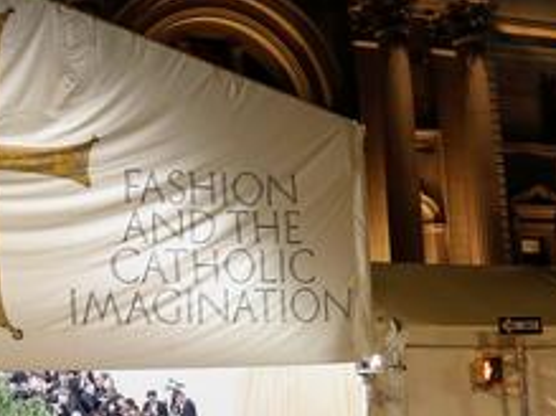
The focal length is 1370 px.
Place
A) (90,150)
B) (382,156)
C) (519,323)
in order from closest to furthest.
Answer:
(90,150) → (519,323) → (382,156)

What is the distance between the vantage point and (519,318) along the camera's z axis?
76.2 ft

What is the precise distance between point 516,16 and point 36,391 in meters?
22.6

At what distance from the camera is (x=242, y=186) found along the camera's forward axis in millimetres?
19501

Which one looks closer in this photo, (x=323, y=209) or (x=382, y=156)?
(x=323, y=209)

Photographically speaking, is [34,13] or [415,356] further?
[415,356]

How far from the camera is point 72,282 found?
699 inches

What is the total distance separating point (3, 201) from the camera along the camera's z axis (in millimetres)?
17492

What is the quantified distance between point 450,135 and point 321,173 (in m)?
18.9

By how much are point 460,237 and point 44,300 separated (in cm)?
2183

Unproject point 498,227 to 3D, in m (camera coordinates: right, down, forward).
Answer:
(5.94, 0.52, 37.97)

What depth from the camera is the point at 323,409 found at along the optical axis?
2312cm

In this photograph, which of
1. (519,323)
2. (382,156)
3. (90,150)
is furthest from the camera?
(382,156)

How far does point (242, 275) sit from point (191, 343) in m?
1.29

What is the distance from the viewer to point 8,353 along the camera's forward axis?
56.0 ft

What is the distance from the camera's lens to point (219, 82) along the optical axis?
19.7 m

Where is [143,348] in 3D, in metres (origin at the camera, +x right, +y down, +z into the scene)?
(-1.78, 1.86, 18.05)

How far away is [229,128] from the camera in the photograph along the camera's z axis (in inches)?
772

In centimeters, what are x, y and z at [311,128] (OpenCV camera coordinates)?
(47, -118, 2039)

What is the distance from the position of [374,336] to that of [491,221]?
58.2 feet

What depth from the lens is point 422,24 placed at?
1526 inches

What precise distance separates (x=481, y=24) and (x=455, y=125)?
9.73ft

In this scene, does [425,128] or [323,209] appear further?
[425,128]
